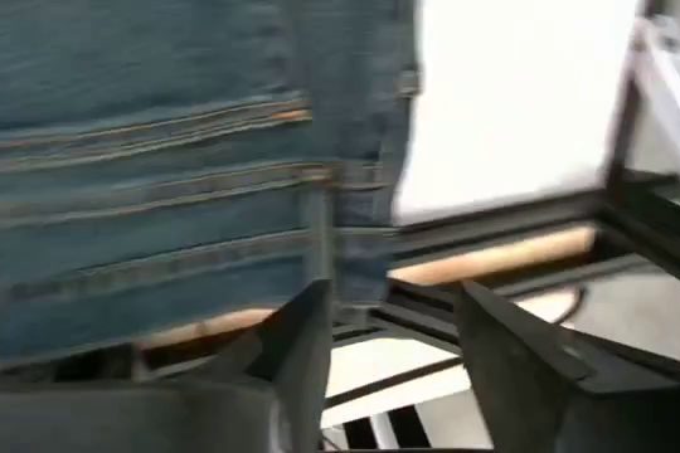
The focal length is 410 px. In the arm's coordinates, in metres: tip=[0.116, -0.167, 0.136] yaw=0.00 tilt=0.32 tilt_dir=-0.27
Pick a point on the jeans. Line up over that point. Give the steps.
Jeans: at (180, 127)
Spot straight below the gripper: (301, 168)
Error right in the picture ≈ -0.058 m
Error up in the picture ≈ 0.026 m
Picture right, in the arm's axes = (cos(yaw), sin(yaw)) = (cos(0.00), sin(0.00)) = (1.000, 0.000)
Picture up, in the arm's axes = (-sin(yaw), cos(yaw)) = (0.000, 1.000)
Move = error right × picture right + error up × picture up = -0.058 × (1.000, 0.000) + 0.026 × (0.000, 1.000) = (-0.058, 0.026) m
Target = tip + move = (0.116, -0.167) + (-0.058, 0.026) = (0.058, -0.141) m
Length of the move = √((-0.058)² + 0.026²) = 0.064 m
Lined up before moving (within 0.02 m)? 0.064 ≥ 0.02, so no
